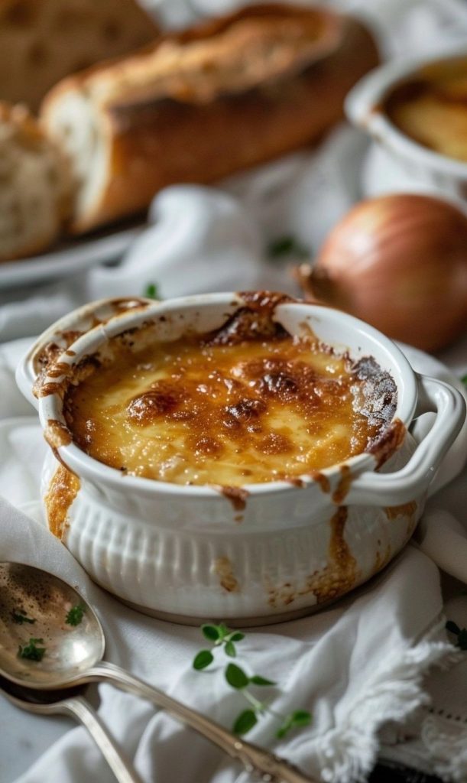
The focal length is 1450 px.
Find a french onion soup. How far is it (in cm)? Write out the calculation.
Pixel: (228, 403)
Endpoints: (66, 408), (394, 401)
Size in the image = sqrt((394 - 66)^2 + (408 - 401)^2) = 328 px
True size: about 10.6 cm
Depth = focal length * true size / size in the image = 1450 * 10.6 / 328 = 46.9 cm
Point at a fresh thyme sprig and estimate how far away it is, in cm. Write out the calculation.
Pixel: (244, 683)
Endpoints: (202, 625), (285, 735)
Size in the image = sqrt((285 - 202)^2 + (735 - 625)^2) = 138 px
True size: about 3.9 cm
Depth = focal length * true size / size in the image = 1450 * 3.9 / 138 = 41.0 cm
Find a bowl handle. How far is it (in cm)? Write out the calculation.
Pixel: (75, 329)
Endpoints: (15, 378), (142, 297)
Size in the image = sqrt((142 - 15)^2 + (378 - 297)^2) = 151 px
True size: about 5.2 cm
Depth = focal length * true size / size in the image = 1450 * 5.2 / 151 = 49.9 cm
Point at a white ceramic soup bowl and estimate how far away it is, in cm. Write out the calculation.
Pixel: (274, 516)
Endpoints: (48, 459), (421, 507)
Size in the image = sqrt((421 - 48)^2 + (507 - 459)^2) = 376 px
True size: about 11.3 cm
Depth = focal length * true size / size in the image = 1450 * 11.3 / 376 = 43.6 cm
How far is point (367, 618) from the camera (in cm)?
43.4
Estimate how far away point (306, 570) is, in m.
0.433
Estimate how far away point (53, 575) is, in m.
0.448
